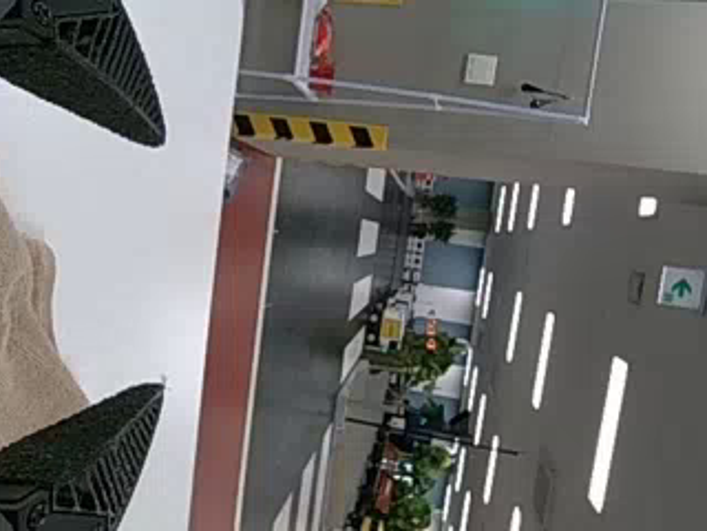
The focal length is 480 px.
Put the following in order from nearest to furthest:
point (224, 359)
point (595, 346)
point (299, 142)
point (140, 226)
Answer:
point (140, 226), point (299, 142), point (224, 359), point (595, 346)

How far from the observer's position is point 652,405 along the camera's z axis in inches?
129.06

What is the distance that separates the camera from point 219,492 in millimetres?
2935

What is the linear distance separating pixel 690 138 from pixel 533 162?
59.9cm

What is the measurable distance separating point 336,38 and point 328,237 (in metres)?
2.819

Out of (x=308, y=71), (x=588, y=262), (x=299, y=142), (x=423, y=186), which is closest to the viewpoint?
(x=308, y=71)

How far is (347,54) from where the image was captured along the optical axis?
2.156 m

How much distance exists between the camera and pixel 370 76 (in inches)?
84.39

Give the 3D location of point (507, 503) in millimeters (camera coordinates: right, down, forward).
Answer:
(2238, 3470, 6956)

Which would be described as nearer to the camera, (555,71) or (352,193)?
(555,71)

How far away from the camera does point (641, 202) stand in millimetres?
3902

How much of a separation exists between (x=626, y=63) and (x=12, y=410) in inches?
90.65

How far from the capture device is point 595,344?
14.870ft

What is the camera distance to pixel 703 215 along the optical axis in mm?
2986

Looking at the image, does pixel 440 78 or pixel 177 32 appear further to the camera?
pixel 440 78

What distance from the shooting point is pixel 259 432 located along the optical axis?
3519 millimetres

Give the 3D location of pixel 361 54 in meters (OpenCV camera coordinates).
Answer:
(0.034, -0.951, 2.144)

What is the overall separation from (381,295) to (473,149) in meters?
8.226

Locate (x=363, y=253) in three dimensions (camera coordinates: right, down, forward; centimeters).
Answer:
(14.8, -18.6, 729.1)

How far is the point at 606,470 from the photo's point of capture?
12.622 ft

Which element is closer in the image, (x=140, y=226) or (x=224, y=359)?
(x=140, y=226)

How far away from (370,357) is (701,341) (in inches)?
256.28

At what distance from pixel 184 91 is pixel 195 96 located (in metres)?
0.021
